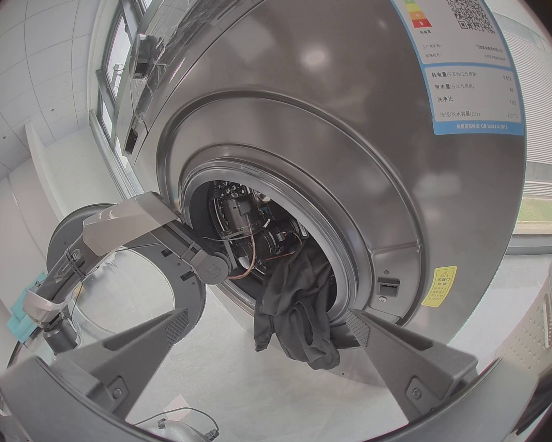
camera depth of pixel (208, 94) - 123mm.
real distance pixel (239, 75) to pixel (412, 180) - 138mm.
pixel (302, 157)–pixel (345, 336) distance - 281mm.
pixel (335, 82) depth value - 79mm.
